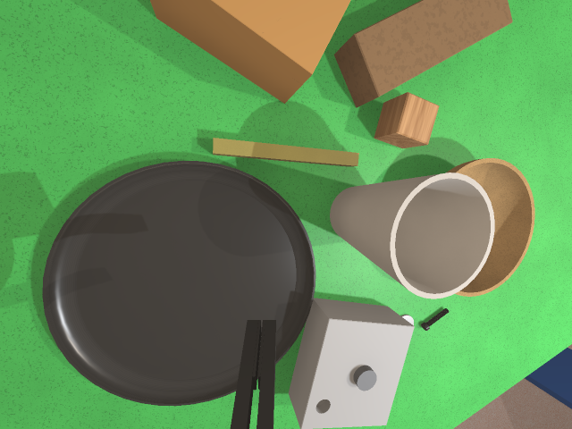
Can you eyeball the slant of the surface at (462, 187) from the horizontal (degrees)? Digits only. 83
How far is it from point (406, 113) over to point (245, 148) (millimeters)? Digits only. 125
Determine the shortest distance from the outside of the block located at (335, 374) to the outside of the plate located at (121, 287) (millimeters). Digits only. 5
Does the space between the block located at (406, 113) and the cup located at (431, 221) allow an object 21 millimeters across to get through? Yes.
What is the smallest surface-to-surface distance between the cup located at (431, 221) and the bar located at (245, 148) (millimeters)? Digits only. 16
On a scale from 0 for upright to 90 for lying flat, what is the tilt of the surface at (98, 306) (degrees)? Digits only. 90
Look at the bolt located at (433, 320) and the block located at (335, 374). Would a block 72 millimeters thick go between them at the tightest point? No.
